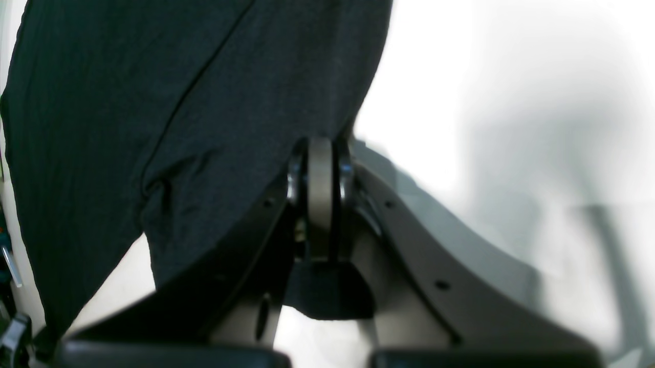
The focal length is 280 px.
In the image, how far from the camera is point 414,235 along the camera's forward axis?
2.80 inches

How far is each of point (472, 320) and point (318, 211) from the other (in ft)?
0.179

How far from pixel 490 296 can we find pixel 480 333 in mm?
11

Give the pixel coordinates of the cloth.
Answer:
[154,101]

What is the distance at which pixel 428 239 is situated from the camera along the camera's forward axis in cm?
7.0

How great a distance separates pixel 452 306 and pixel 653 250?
101mm

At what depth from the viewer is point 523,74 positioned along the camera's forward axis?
0.361ft

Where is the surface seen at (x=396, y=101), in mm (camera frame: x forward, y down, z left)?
(128, -38, -31)

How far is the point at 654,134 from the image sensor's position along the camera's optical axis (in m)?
0.093

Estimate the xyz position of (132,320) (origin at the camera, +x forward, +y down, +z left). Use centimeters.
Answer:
(4.7, 2.3, 3.3)

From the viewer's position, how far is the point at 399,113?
129mm

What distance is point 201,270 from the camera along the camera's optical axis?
0.061m

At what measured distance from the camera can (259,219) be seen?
0.080 m

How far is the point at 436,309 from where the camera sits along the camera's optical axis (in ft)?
0.168
